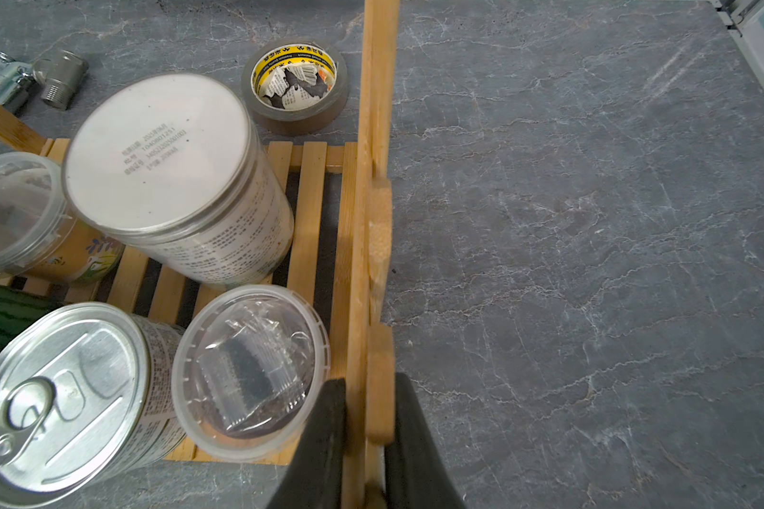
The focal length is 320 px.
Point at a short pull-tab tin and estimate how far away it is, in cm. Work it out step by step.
Location: (7, 442)
Edge pixels: (1, 411), (36, 432)
Span in pixels = √((36 - 1)² + (432 - 411)²) = 41 px
Physical span ≈ 1.8 cm
Depth = focal length · physical span / span in pixels = 320 · 1.8 / 41 = 14.0 cm
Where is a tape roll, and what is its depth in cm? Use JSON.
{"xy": [294, 76], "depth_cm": 32.2}
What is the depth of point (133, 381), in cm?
14.5
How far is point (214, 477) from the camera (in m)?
0.20
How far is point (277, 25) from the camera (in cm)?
36.9
